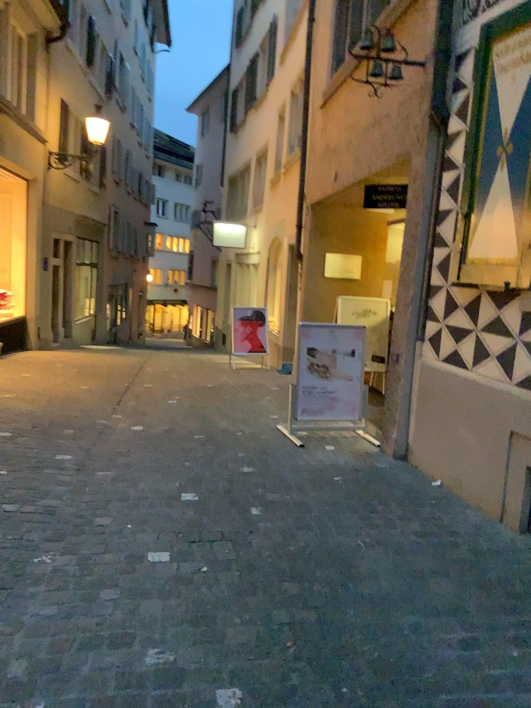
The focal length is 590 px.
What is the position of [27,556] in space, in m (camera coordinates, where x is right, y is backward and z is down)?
(-1.09, -2.71, 0.97)

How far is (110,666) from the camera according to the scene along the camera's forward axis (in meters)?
1.97

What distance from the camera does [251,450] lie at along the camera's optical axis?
186 inches

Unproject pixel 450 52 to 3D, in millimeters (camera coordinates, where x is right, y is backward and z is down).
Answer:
(1316, -4141, -2074)

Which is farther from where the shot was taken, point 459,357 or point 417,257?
point 417,257

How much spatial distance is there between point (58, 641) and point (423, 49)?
14.9 feet

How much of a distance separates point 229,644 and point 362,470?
2.38 metres

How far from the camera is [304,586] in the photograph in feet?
8.37

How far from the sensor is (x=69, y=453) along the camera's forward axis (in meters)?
4.26

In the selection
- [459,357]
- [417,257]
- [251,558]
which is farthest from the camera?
[417,257]

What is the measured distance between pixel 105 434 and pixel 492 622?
132 inches

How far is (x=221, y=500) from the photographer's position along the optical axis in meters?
3.55

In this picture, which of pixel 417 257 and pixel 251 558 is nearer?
pixel 251 558

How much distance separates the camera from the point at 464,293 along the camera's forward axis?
3.88 metres

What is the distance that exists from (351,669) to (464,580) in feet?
2.95

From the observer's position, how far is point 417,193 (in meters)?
4.42

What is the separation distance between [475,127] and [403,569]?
2.75m

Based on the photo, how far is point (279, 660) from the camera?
2.05 m

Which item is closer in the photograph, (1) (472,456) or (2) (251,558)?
(2) (251,558)

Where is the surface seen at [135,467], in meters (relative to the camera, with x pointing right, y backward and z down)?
(-0.90, -4.07, 0.84)

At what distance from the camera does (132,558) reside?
2730 mm

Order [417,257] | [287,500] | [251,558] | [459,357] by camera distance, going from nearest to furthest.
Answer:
[251,558]
[287,500]
[459,357]
[417,257]

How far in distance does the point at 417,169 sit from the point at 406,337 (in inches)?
50.4
